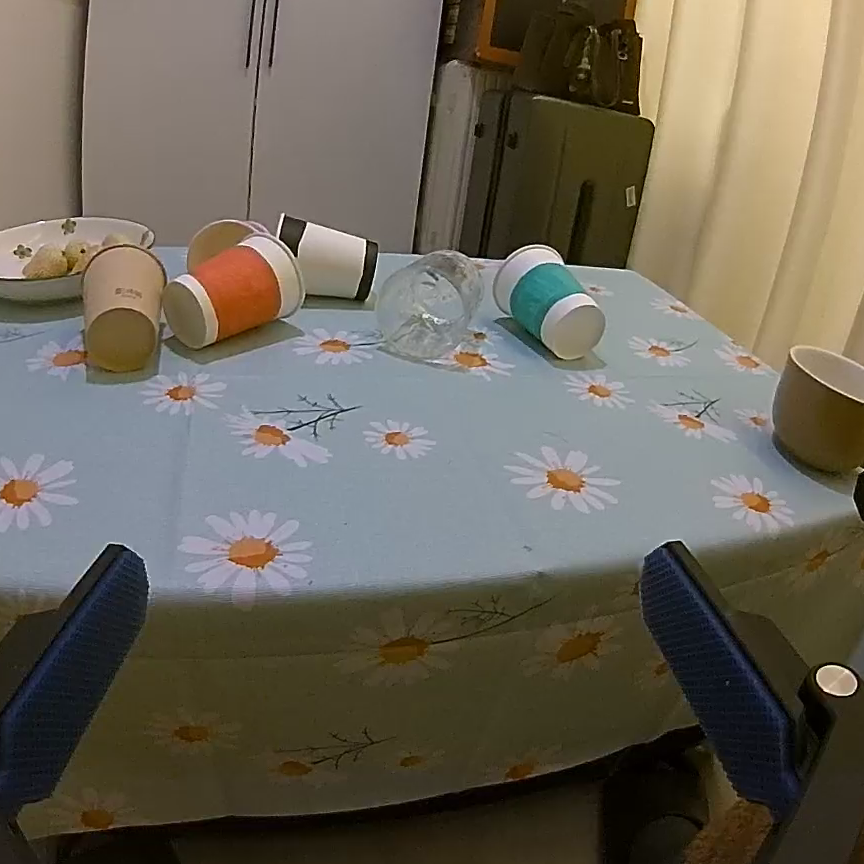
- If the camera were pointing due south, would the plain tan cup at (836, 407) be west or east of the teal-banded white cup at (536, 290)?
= west
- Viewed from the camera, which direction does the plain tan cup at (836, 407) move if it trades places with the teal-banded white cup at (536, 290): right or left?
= left
